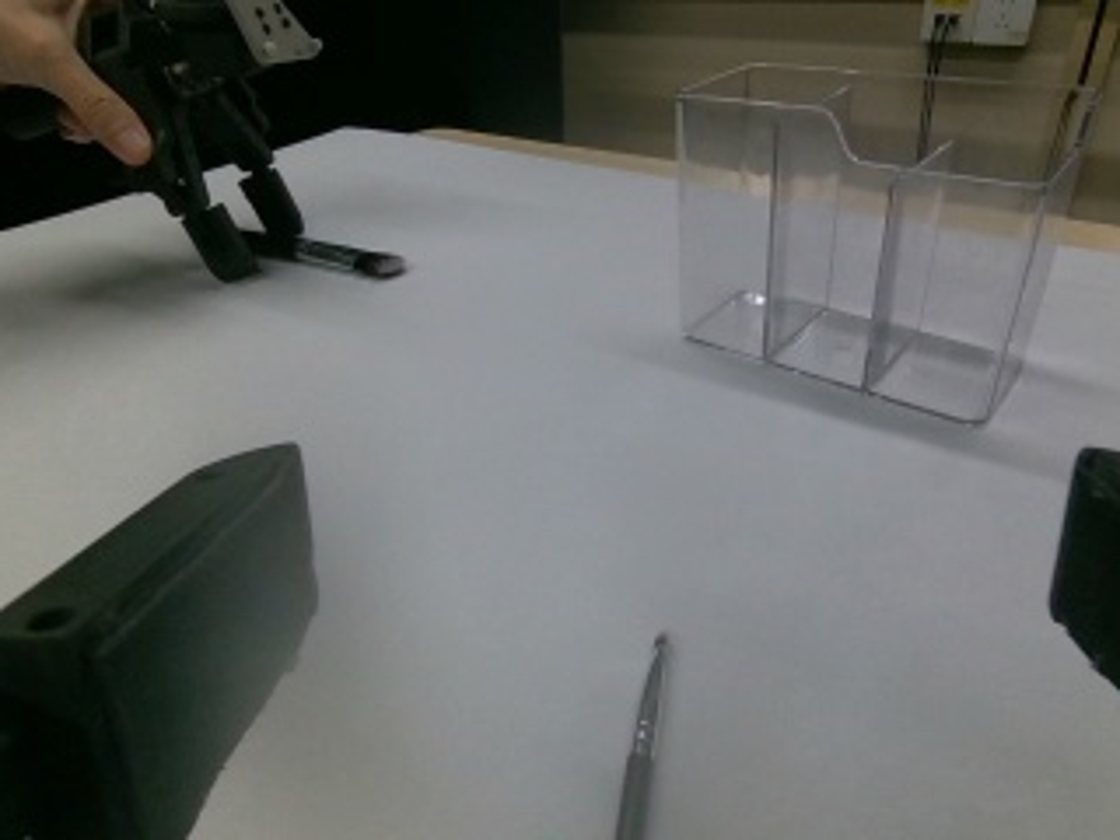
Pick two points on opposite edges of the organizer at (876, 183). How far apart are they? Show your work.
Actual size ≈ 11.7 cm
Edges: (864, 389), (889, 75)
Size in pixels = √((889 - 864)² + (389 - 75)²) = 315 px
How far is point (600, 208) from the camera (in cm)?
47.1
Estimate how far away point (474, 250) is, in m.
0.426
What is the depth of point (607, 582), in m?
0.217
